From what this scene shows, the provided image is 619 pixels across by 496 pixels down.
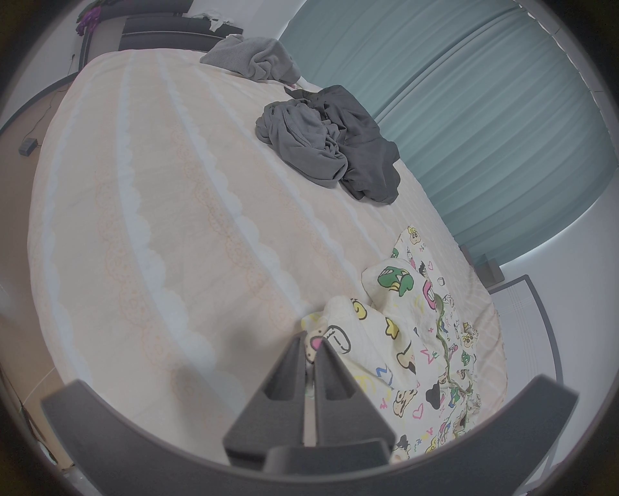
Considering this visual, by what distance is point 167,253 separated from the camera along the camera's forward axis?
3.57 inches

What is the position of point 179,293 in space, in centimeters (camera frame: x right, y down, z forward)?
(-8.0, 2.8, 8.6)

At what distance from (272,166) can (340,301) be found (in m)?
0.17

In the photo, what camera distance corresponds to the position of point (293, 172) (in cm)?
20.7

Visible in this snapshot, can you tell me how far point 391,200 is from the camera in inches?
13.41

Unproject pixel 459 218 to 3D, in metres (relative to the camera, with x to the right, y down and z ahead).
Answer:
(1.320, -0.258, 1.143)

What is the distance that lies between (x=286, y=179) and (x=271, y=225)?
0.245ft

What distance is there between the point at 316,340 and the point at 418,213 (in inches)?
24.10

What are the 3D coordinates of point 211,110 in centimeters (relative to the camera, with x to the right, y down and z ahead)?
(-13.9, -19.6, 17.6)

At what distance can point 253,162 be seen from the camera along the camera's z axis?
173 millimetres

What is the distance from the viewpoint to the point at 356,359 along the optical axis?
0.09 meters

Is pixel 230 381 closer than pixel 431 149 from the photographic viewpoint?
Yes

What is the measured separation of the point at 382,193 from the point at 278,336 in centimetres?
28.1

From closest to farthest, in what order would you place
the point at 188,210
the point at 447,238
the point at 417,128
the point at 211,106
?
the point at 188,210 < the point at 211,106 < the point at 447,238 < the point at 417,128

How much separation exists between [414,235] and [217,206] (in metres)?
0.37

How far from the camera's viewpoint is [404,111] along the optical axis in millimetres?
1015

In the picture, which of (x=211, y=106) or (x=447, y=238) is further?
(x=447, y=238)

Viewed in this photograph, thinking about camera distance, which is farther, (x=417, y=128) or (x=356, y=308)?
(x=417, y=128)

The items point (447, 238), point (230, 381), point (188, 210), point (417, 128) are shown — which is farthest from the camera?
point (417, 128)

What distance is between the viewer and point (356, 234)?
0.22m

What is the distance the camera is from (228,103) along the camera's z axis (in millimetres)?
205

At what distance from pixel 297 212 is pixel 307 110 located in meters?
0.17

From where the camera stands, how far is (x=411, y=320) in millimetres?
158
